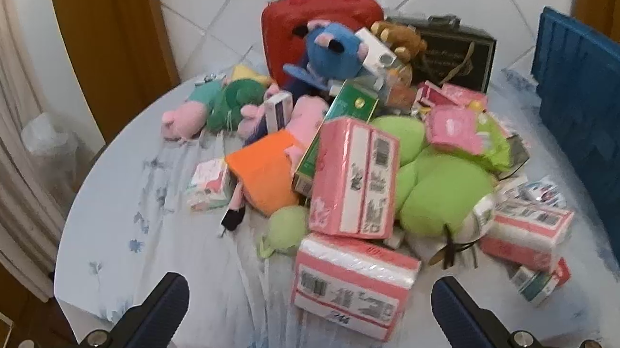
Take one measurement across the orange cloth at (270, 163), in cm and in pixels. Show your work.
True size ≈ 10.1 cm
Edge pixels: (258, 140), (291, 204)
Size in the image = √((291 - 258)² + (204 - 140)²) = 72 px
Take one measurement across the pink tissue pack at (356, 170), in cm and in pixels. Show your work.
True size ≈ 11.3 cm
Edge pixels: (349, 236), (362, 121)
Size in the image = √((362 - 349)² + (236 - 121)²) = 116 px
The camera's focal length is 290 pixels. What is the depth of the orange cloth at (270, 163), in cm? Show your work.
Depth = focal length × true size / size in the image = 290 × 10.1 / 72 = 40.7 cm
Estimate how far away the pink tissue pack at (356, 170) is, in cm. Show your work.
Depth = focal length × true size / size in the image = 290 × 11.3 / 116 = 28.2 cm
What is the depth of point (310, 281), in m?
0.279
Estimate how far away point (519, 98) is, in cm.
63.4
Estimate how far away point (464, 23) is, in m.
0.694
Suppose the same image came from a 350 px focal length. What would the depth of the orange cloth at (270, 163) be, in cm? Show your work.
Depth = focal length × true size / size in the image = 350 × 10.1 / 72 = 49.1 cm
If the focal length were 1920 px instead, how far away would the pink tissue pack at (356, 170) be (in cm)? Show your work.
Depth = focal length × true size / size in the image = 1920 × 11.3 / 116 = 187.0 cm
